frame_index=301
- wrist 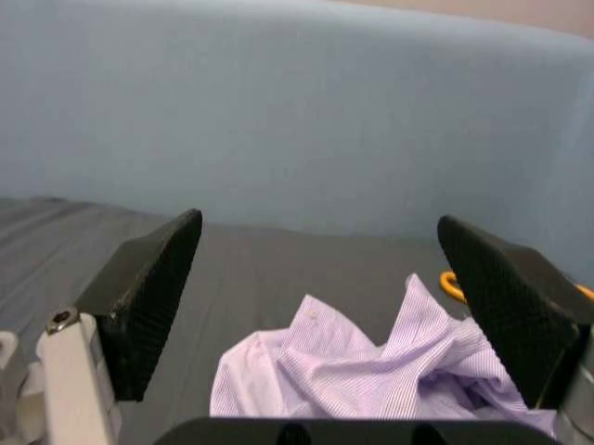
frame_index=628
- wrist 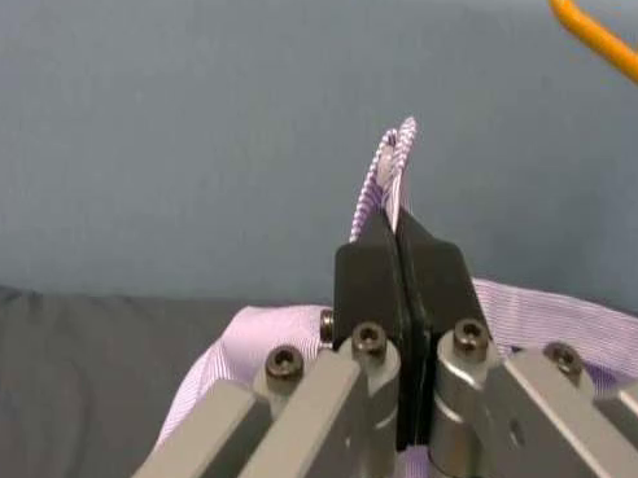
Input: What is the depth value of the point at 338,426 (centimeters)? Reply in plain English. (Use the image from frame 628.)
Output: About 7.4 centimetres.
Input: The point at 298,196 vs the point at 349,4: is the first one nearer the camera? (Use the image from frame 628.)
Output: nope
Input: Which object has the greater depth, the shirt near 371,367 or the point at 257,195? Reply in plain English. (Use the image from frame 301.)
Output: The point at 257,195 is deeper.
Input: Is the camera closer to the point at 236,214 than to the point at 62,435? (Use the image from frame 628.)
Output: nope
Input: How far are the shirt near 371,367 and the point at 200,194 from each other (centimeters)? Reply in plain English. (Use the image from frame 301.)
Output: I'd say 52.1 centimetres.
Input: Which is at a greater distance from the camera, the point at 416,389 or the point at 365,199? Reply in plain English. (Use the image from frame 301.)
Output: The point at 365,199, by depth.
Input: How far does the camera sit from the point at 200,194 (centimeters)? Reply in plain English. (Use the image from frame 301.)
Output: 68.9 centimetres.
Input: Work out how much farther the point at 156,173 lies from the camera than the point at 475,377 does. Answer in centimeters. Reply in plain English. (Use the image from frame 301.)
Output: It's 38.2 centimetres deeper.
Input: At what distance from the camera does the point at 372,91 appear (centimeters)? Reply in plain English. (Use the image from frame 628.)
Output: It's about 54.9 centimetres away.
